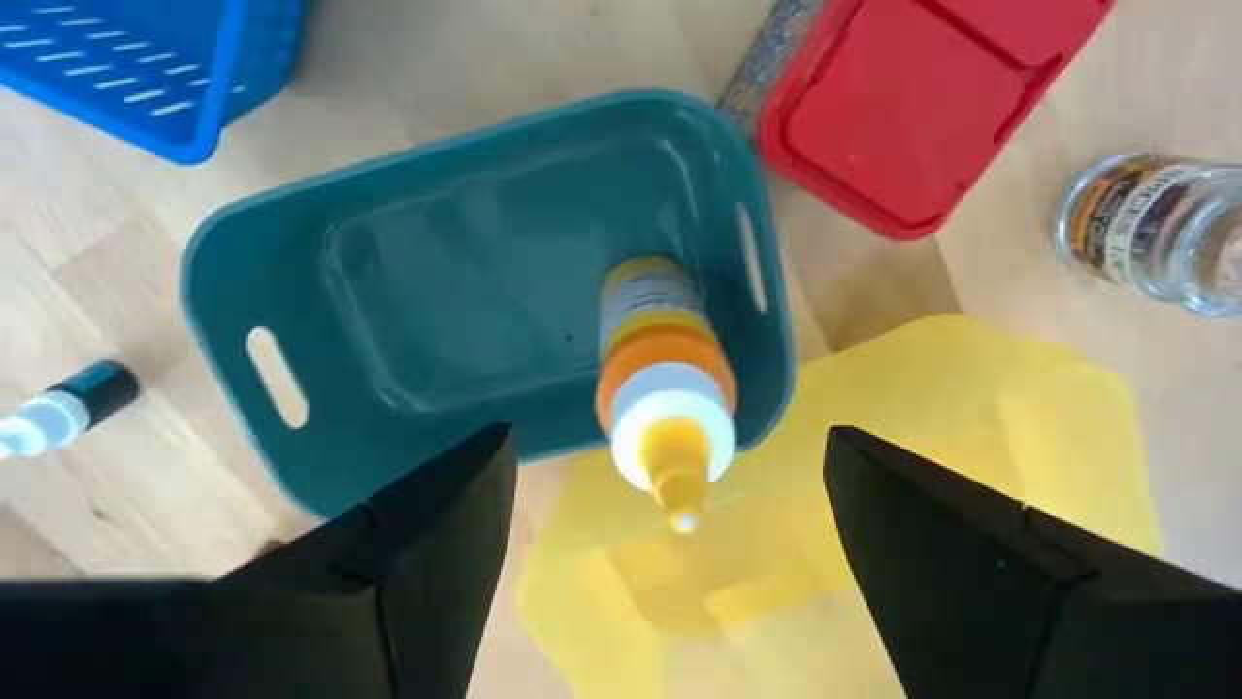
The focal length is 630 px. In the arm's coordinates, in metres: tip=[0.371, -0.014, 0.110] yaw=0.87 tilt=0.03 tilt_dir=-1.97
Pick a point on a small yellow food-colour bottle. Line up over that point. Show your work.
Small yellow food-colour bottle: pixel (666, 391)
Where the gripper would land: (671, 386)
Error right in the image ≈ -0.001 m
Error up in the image ≈ -0.002 m
Image right, in the arm's axes = (cos(yaw), sin(yaw)) = (cos(0.87), sin(0.87)) = (0.645, 0.764)
Image up, in the arm's axes = (-sin(yaw), cos(yaw)) = (-0.764, 0.645)
Move = error right × image right + error up × image up = -0.001 × (0.645, 0.764) + (-0.002) × (-0.764, 0.645) = (0.001, -0.002) m
Goal = tip + move = (0.371, -0.014) + (0.001, -0.002) = (0.372, -0.016) m
Length of the move = √(0.001² + (-0.002)²) = 0.002 m
Lined up to begin with (within 0.02 m)? 0.002 < 0.02, so yes
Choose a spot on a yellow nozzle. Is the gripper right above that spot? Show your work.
Yellow nozzle: pixel (674, 453)
Where the gripper would land: (671, 386)
Error right in the image ≈ 0.001 m
Error up in the image ≈ -0.010 m
Image right, in the arm's axes = (cos(yaw), sin(yaw)) = (cos(0.87), sin(0.87)) = (0.645, 0.764)
Image up, in the arm's axes = (-sin(yaw), cos(yaw)) = (-0.764, 0.645)
Move = error right × image right + error up × image up = 0.001 × (0.645, 0.764) + (-0.010) × (-0.764, 0.645) = (0.008, -0.006) m
Goal = tip + move = (0.371, -0.014) + (0.008, -0.006) = (0.379, -0.020) m
Length of the move = √(0.008² + (-0.006)²) = 0.010 m
Lined up (within 0.02 m)? 0.010 < 0.02, so yes
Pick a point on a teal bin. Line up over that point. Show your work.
Teal bin: pixel (416, 265)
Where the gripper would land: (671, 386)
Error right in the image ≈ -0.084 m
Error up in the image ≈ 0.004 m
Image right, in the arm's axes = (cos(yaw), sin(yaw)) = (cos(0.87), sin(0.87)) = (0.645, 0.764)
Image up, in the arm's axes = (-sin(yaw), cos(yaw)) = (-0.764, 0.645)
Move = error right × image right + error up × image up = -0.084 × (0.645, 0.764) + 0.004 × (-0.764, 0.645) = (-0.057, -0.062) m
Goal = tip + move = (0.371, -0.014) + (-0.057, -0.062) = (0.314, -0.076) m
Length of the move = √((-0.057)² + (-0.062)²) = 0.084 m
Lined up to begin with (within 0.02 m)? 0.084 ≥ 0.02, so no
